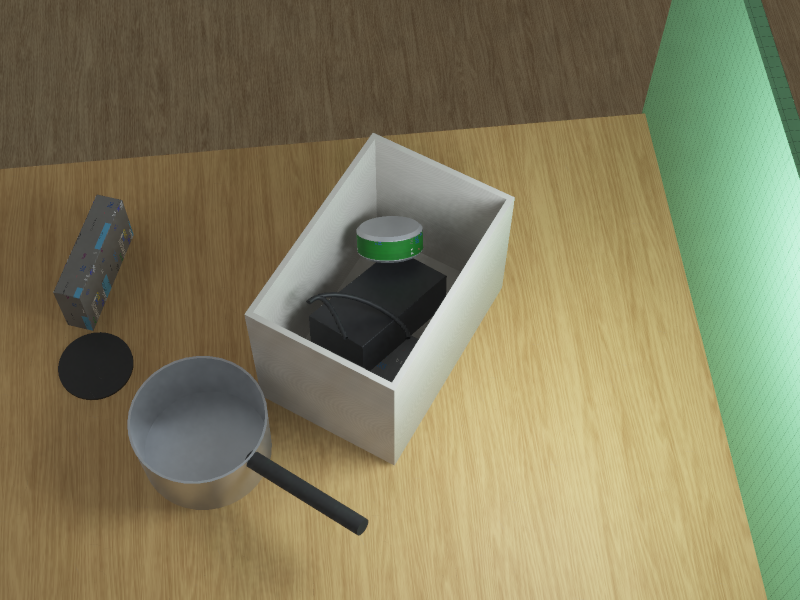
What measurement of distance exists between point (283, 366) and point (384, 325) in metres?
0.132

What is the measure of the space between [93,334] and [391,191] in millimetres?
442

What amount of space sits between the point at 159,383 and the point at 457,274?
17.12 inches

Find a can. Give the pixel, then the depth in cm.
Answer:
[389,239], 164.3 cm

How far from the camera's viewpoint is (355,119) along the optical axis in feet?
9.706

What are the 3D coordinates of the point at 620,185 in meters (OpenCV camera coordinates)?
(0.316, -0.164, 1.880)

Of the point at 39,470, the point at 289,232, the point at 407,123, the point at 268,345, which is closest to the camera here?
the point at 268,345

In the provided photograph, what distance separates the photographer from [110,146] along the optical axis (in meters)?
2.920

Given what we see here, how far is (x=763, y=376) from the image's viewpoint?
1520 mm

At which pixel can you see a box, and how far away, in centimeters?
[94, 262], 171.0 centimeters

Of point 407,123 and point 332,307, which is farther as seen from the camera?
point 407,123

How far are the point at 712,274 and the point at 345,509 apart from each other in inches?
22.24

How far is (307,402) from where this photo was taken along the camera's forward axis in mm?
1647

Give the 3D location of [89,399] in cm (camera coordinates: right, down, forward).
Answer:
(-40.4, 13.0, 170.9)

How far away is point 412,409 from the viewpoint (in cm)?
161.3

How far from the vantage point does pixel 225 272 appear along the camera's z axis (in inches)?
71.13

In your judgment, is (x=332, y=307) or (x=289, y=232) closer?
(x=332, y=307)

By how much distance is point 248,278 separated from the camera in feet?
5.912

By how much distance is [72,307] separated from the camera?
171.3 cm
